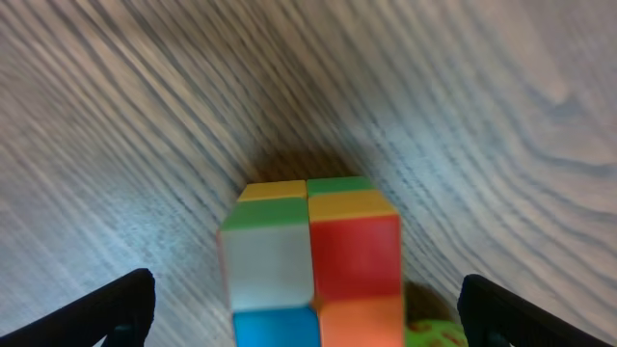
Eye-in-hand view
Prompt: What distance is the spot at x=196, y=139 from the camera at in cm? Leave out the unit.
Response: 12.7

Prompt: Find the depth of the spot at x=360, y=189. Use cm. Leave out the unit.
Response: 10.9

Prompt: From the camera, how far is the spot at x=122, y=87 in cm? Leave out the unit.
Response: 12.2

